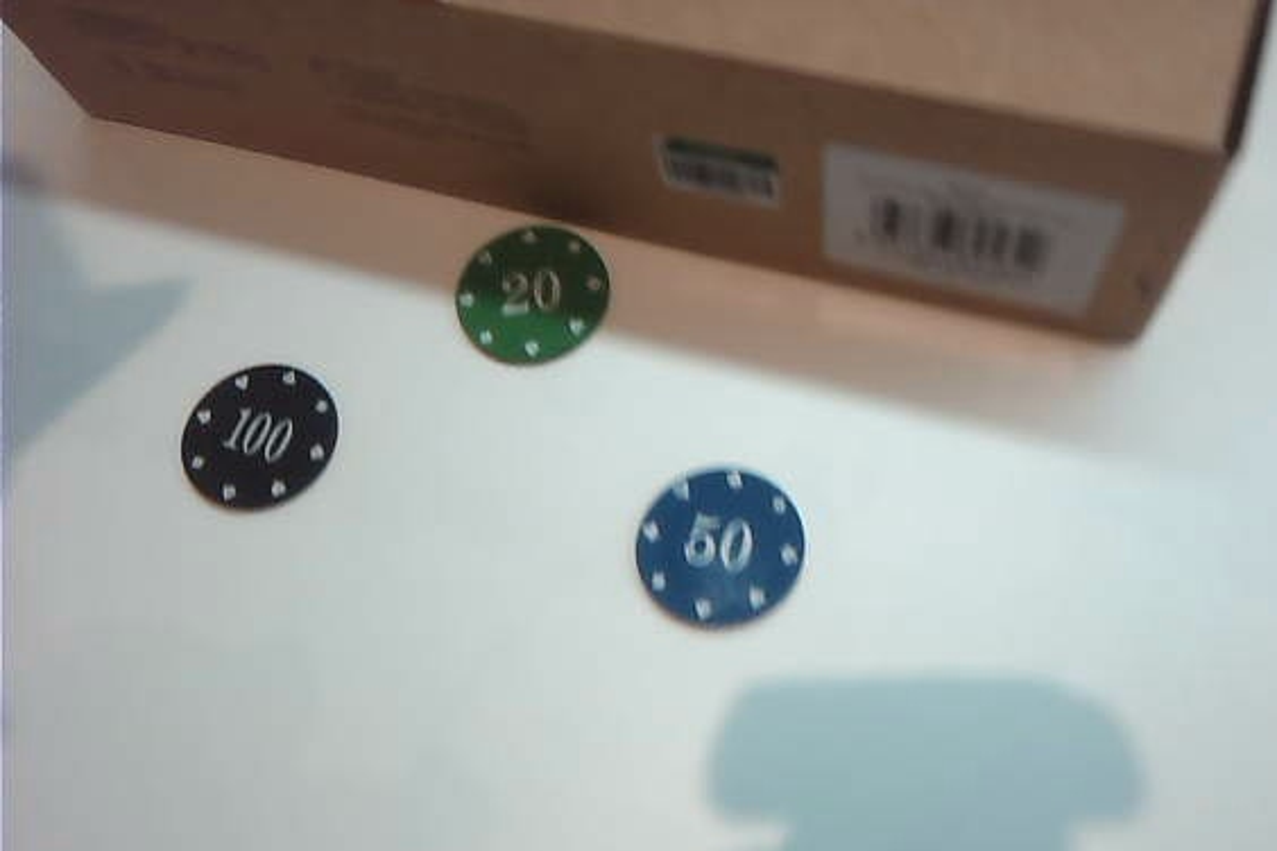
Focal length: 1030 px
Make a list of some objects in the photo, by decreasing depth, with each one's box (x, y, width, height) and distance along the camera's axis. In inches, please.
green poker chip: [455, 226, 154, 138], 10.1 in
black poker chip: [181, 364, 159, 148], 10.0 in
blue poker chip: [636, 469, 170, 158], 9.2 in
brown cardboard box: [0, 0, 1268, 337], 7.5 in

